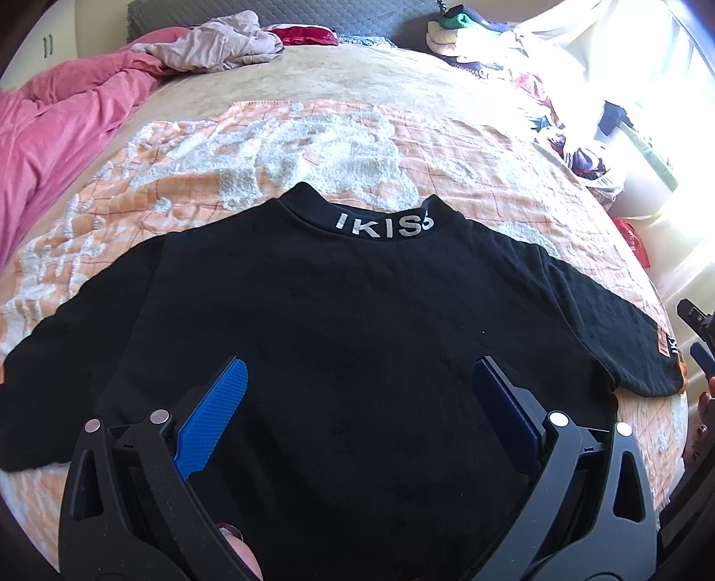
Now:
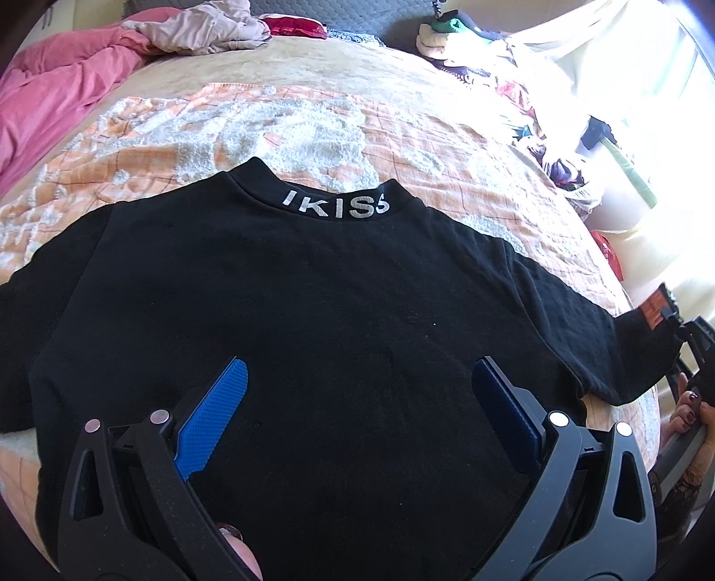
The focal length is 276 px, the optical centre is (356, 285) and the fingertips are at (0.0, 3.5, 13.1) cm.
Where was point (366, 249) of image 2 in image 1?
[419, 266]
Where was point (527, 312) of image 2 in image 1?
[564, 313]
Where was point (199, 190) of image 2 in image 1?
[254, 218]
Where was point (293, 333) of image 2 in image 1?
[365, 349]
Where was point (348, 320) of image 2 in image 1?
[411, 334]
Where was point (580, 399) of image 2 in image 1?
[612, 392]
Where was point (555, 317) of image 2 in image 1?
[588, 316]
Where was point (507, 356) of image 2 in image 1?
[544, 356]
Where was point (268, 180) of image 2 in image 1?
[319, 204]
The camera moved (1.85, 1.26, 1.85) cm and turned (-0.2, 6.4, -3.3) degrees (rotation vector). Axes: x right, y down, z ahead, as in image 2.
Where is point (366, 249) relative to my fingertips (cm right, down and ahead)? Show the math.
In image 1: (419, 266)
Lens distortion: too large to triangulate
Estimated depth: about 19.8 cm
Right of the camera = (x - centre x) * depth / focal length = (366 - 356) * 19.8 / 276 = 0.7 cm
Down from the camera = (y - centre y) * depth / focal length = (249 - 285) * 19.8 / 276 = -2.6 cm
Offset = (right, down, depth) - fingertips = (0.7, -2.6, 19.8) - (0.0, 3.5, 13.1) = (0.7, -6.1, 6.7) cm
Would closing now pinch that exact spot? no
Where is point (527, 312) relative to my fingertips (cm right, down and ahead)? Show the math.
In image 1: (564, 313)
Lens distortion: too large to triangulate
Estimated depth: about 19.8 cm
Right of the camera: about 14.4 cm
Down from the camera: about 2.3 cm
Offset = (right, down, depth) - fingertips = (14.4, 2.3, 19.8) - (0.0, 3.5, 13.1) = (14.4, -1.2, 6.7) cm
Would closing now pinch that exact spot? no
